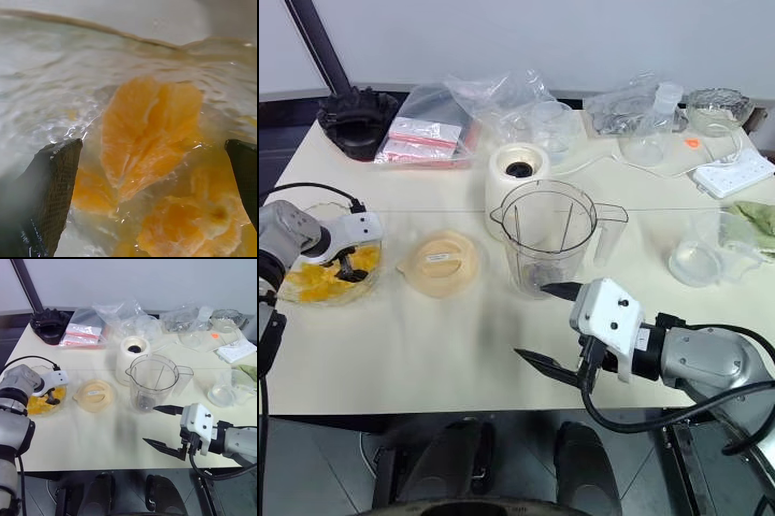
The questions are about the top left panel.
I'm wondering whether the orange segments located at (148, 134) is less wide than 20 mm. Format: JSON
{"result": false}

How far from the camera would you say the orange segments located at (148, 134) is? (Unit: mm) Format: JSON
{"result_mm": 86}

